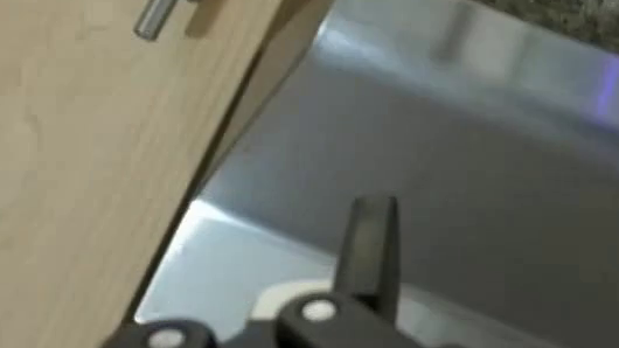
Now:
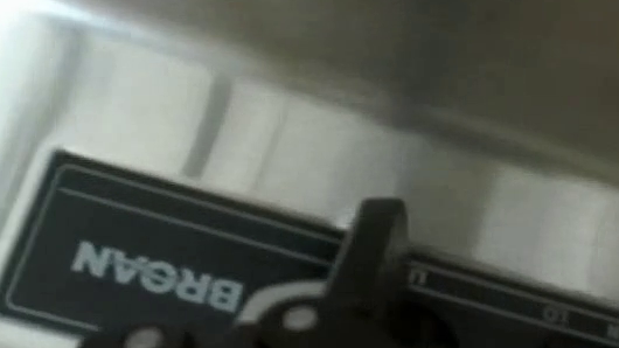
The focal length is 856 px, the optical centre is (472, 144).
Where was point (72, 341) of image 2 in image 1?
out of view
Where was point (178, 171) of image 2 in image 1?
hidden
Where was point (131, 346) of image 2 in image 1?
on the gripper
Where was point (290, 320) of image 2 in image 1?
on the gripper
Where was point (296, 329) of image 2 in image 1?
on the gripper
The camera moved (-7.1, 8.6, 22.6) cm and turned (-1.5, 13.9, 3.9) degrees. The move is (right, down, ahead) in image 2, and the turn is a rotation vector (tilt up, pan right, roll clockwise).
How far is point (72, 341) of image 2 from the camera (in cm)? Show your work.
Match in image 1: out of view, so can't triangulate
Depth ≈ 15.1 cm
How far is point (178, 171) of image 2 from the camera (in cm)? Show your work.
Match in image 1: hidden, so can't triangulate
Depth ≈ 16.3 cm
